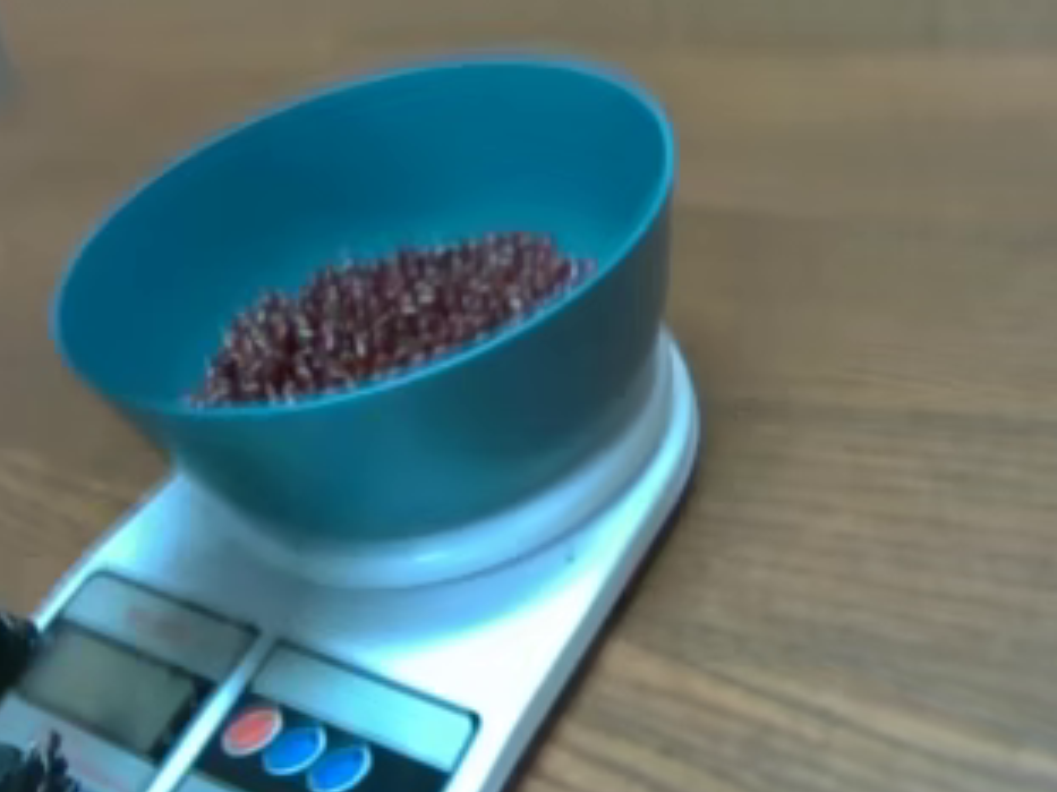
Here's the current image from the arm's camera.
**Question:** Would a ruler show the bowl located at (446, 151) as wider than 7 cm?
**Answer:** Yes

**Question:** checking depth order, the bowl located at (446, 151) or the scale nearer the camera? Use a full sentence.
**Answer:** Of the bowl located at (446, 151) and the scale, nearest the camera position is the scale.

